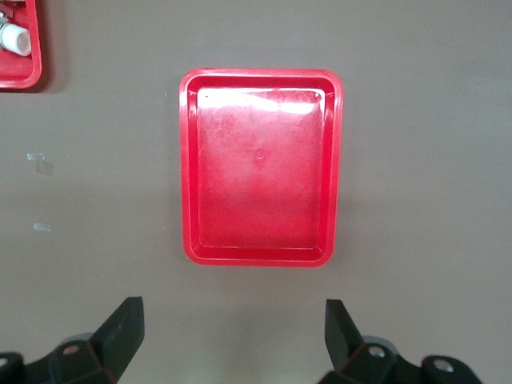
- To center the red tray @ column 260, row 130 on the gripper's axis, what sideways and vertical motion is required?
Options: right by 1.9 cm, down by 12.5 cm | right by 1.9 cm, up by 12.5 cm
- right by 1.9 cm, up by 12.5 cm
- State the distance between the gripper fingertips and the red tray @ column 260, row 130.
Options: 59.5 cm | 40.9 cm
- 40.9 cm
